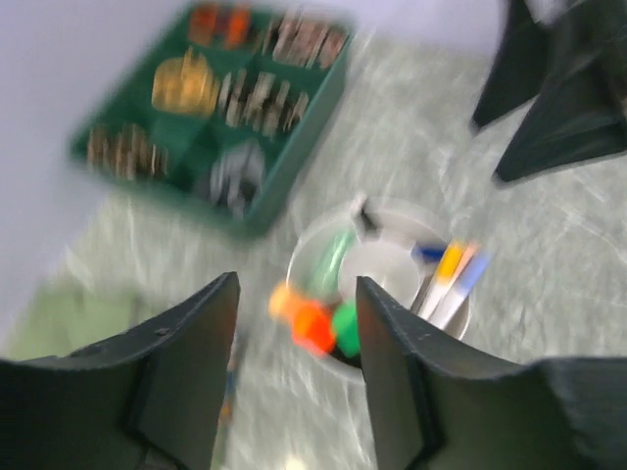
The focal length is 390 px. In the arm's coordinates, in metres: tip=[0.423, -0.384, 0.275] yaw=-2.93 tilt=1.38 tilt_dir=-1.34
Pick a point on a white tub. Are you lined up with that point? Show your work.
White tub: pixel (382, 266)
Spot straight below the gripper: (325, 361)
Offset right in the picture: about 0.046 m
Offset up in the picture: about 0.067 m
Picture right, in the arm's axes = (cos(yaw), sin(yaw)) = (cos(-2.93), sin(-2.93)) = (-0.978, -0.210)
Picture up, in the arm's axes = (-sin(yaw), cos(yaw)) = (0.210, -0.978)
Move = offset right * picture right + offset up * picture up = 0.046 * (-0.978, -0.210) + 0.067 * (0.210, -0.978) = (-0.031, -0.075) m
Goal = tip + move = (0.423, -0.384) + (-0.031, -0.075) = (0.392, -0.459) m
Distance to move = sqrt((-0.031)^2 + (-0.075)^2) = 0.081 m
Lined up (within 0.02 m)? 0.081 >= 0.02, so no
